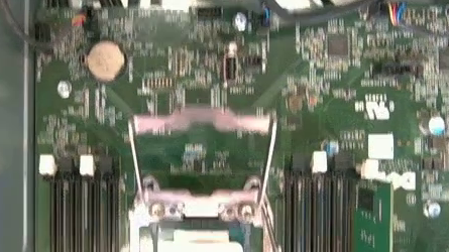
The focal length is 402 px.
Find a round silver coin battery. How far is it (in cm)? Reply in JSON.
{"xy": [107, 62], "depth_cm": 21.0}
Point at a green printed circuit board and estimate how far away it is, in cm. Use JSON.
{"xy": [191, 67], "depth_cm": 21.4}
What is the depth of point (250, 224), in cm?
20.8
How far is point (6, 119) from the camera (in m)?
0.191
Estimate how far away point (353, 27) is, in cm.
21.1
